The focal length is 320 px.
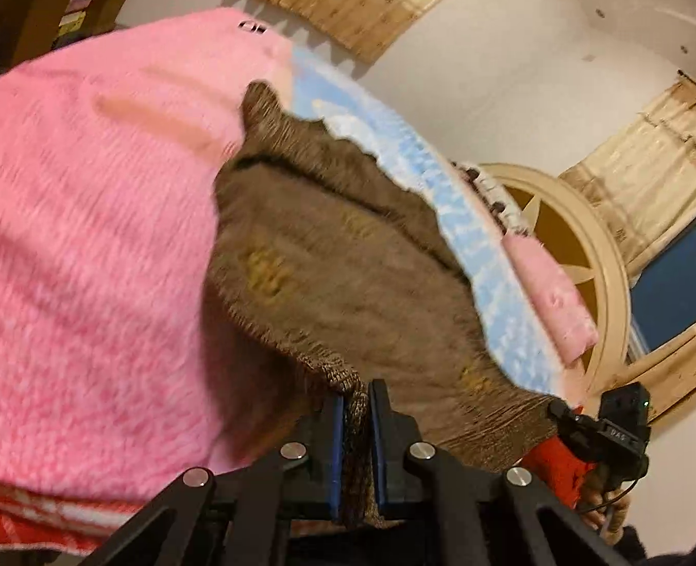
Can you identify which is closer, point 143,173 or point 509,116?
point 143,173

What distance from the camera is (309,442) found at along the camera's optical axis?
79mm

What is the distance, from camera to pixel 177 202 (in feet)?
0.608

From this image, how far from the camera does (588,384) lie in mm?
1028

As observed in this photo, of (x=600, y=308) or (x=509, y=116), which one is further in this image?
(x=509, y=116)

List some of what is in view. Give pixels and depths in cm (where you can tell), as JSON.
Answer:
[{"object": "pink knit blanket", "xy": [71, 241]}, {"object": "round window", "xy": [695, 282]}, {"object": "small brown knit garment", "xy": [350, 272], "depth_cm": 27.5}, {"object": "red patterned cloth", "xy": [15, 514]}]

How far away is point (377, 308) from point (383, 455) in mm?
204

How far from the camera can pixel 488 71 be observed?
70.58 inches

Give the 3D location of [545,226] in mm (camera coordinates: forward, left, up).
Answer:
(1413, -1031, 316)

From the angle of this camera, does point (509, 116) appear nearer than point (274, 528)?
No

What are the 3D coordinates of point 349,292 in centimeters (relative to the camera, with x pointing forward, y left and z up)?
(25.9, -0.1, -0.7)

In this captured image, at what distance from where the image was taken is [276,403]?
0.520 feet

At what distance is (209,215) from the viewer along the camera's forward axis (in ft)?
0.662

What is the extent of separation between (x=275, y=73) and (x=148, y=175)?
48.0cm

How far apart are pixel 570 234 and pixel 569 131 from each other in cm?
73.7

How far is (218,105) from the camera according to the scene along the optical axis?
0.288 metres

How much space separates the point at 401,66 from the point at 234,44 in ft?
5.782

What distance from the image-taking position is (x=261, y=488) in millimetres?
58
